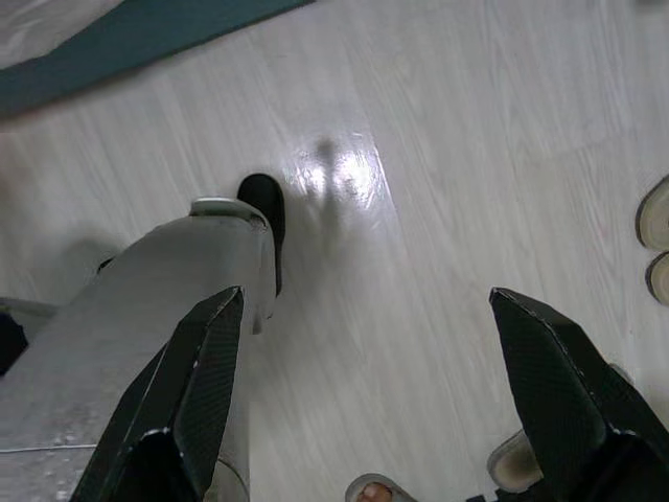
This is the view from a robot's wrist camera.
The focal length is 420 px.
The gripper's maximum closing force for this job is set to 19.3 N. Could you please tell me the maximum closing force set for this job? 19.3 N
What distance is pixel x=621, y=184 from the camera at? About 0.657 m.
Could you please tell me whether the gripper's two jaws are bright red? No, they are black.
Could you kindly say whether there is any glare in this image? Yes, a bright reflection near the upper middle.
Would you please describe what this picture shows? A view down past two dark gripper jaws to a pale wood-grain floor, with a large grey object at the left, some footwear near the edges and a dark green strip at the top left.
